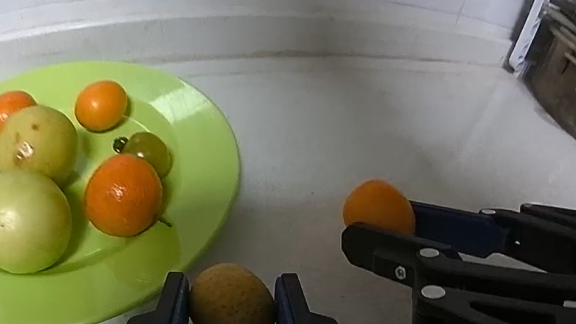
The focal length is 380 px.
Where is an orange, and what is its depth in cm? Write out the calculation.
Location: (123, 195)
Edge pixels: (108, 234), (139, 158)
Span in pixels = sqrt((139 - 108)^2 + (234 - 158)^2) = 82 px
Actual span: about 3.9 cm
Depth = focal length * actual span / span in pixels = 380 * 3.9 / 82 = 18.1 cm
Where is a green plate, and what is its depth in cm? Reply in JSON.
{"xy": [102, 276], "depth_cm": 16.5}
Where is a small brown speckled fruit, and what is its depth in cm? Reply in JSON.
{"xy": [234, 310], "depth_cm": 10.8}
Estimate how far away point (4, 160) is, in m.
0.173
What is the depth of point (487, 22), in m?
0.399
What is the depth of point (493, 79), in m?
0.410
